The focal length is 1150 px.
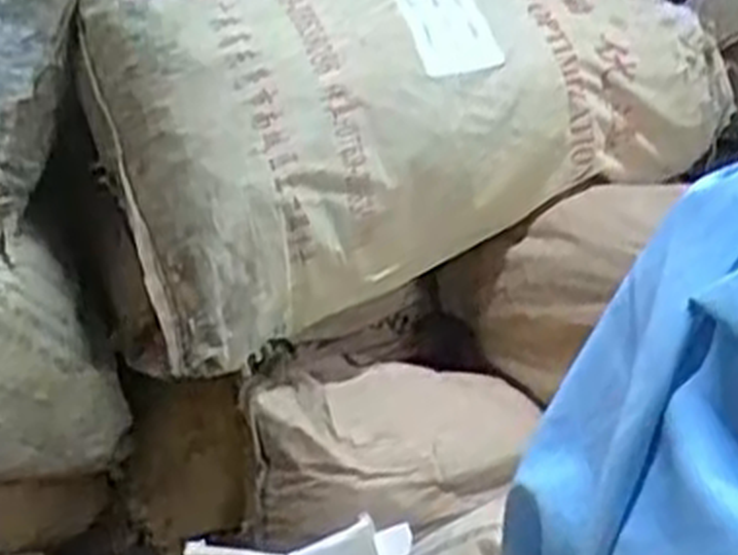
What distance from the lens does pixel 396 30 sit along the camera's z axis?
1.15 metres

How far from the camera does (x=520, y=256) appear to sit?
1.24 m

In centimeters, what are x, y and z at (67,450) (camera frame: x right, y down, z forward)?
(-34.1, 19.6, 130.0)

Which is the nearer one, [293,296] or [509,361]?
[293,296]

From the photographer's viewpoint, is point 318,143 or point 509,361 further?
point 509,361

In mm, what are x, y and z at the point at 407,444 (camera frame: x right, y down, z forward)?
(38, 164, 1126)

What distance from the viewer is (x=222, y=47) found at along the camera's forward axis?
3.543 ft

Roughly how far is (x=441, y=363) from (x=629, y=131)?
338mm

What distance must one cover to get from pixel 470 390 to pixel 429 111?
321mm

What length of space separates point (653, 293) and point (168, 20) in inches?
34.95

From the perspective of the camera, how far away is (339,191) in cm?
109.7

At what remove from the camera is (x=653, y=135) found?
130.7 centimetres

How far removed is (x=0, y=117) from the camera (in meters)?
1.11

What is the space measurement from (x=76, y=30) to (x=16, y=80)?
79 millimetres

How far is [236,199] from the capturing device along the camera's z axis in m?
1.06

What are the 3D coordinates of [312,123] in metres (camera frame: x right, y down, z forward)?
(-0.053, -0.144, 1.077)

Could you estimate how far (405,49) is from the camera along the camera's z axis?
114.5cm

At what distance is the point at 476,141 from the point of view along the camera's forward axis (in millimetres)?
1167

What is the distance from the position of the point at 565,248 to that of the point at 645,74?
0.799 feet

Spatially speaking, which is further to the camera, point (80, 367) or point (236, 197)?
point (80, 367)

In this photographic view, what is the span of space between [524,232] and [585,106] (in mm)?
150
